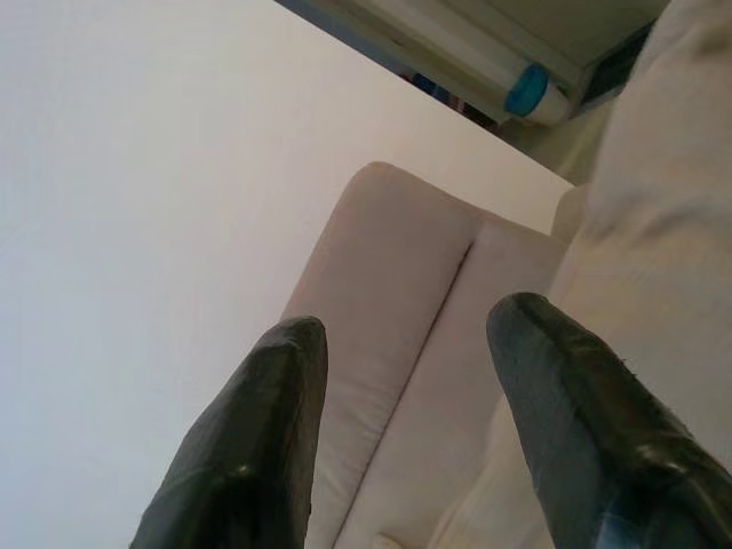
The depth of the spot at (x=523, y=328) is 0.090 m.
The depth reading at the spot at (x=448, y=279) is 0.735 m.
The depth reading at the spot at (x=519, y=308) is 0.096 m.
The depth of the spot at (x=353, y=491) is 0.694 m.
